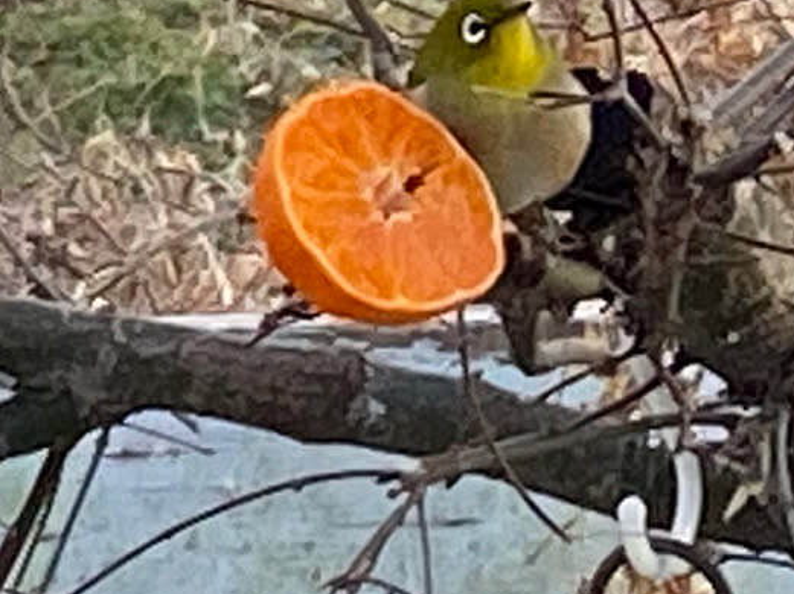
The white-eye bird at 505,95 sits 920 mm from the camera.
The additional distance from the camera to the spot at pixel 223,451, beyond the spot at pixel 537,265, is 501 mm.
Taking depth into account, the white-eye bird at 505,95 and the halved orange at 374,207 are 47 mm apart.
The camera sees the halved orange at 374,207 at a depth of 894 mm.
Measured in 3D, the distance from the spot at pixel 537,265 to the spot at pixel 256,392 is 129 mm.
Relative to the camera, the spot at pixel 256,392 sits at a depth of 1044 mm.
